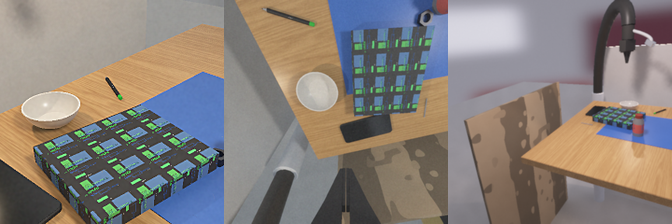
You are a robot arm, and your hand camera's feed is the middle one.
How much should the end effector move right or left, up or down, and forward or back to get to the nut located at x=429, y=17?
Right 17.8 cm, up 14.4 cm and forward 26.4 cm

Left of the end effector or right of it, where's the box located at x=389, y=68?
Right

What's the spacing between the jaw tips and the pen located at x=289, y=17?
~31.7 cm

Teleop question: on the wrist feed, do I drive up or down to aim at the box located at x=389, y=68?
Up

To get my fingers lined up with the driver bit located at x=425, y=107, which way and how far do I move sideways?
Right 23.5 cm

